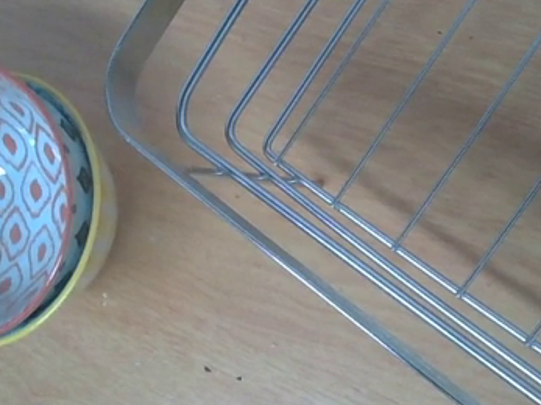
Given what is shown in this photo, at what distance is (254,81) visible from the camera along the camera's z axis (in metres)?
0.29

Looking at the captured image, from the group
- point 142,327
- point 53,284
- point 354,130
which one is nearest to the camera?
point 53,284

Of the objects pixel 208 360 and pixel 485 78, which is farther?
pixel 208 360

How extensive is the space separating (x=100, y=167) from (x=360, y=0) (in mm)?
138

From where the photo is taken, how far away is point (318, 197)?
0.900 feet

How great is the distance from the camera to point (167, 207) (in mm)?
302

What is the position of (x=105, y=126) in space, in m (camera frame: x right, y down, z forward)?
(-0.085, -0.039, 0.324)

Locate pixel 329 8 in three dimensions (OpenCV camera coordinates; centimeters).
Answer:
(2.8, -9.0, 28.7)

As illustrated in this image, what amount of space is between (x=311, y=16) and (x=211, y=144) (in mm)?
76

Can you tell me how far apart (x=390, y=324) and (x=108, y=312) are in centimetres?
14.0

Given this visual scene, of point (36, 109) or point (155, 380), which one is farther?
point (155, 380)

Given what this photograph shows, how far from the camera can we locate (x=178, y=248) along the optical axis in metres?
0.30

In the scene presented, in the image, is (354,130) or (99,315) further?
(99,315)

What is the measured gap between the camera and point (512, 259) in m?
0.24

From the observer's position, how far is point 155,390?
289mm

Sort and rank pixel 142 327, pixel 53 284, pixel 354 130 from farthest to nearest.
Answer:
pixel 142 327 → pixel 354 130 → pixel 53 284

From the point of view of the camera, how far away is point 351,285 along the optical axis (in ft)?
0.86

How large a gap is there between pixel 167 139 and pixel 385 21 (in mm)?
119

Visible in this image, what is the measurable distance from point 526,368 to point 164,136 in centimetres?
19.6

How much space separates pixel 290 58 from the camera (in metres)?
0.29

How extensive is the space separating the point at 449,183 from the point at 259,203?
0.282 feet

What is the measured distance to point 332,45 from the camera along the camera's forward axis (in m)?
0.28

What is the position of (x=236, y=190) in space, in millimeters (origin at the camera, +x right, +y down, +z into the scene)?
(-16, -5, 290)
